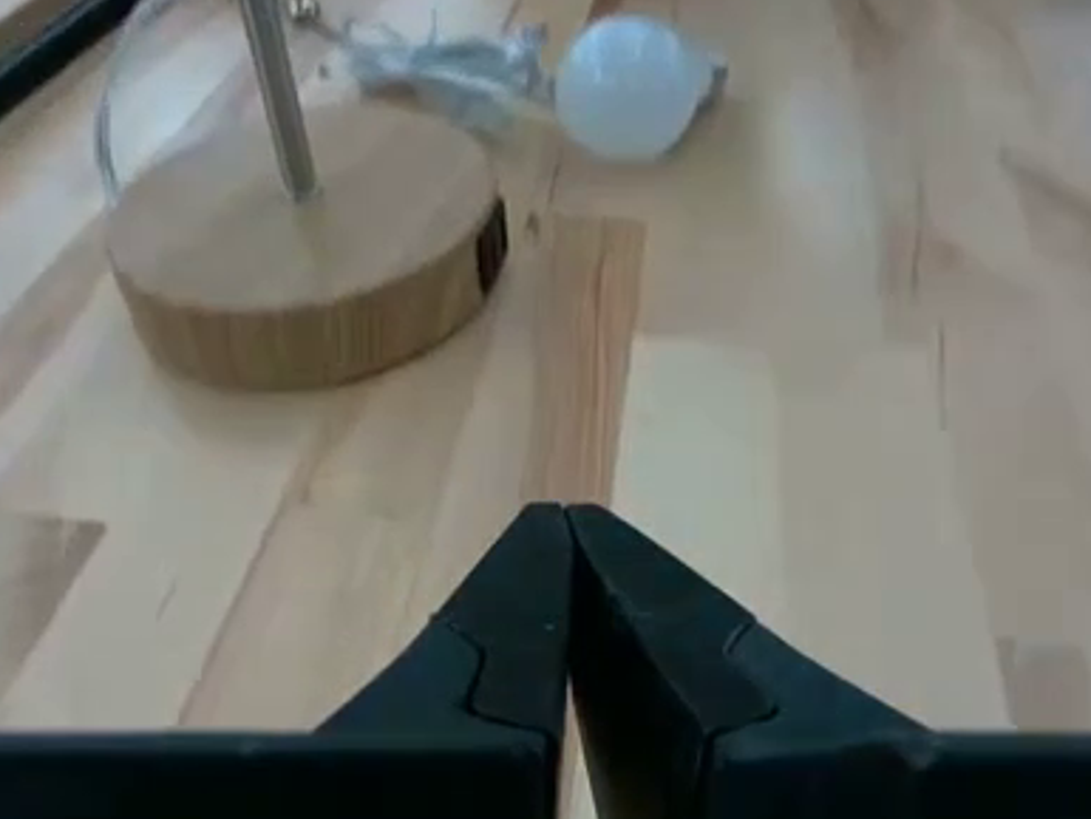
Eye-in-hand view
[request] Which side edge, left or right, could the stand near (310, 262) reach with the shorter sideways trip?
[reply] left
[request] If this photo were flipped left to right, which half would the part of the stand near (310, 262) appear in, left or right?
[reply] right
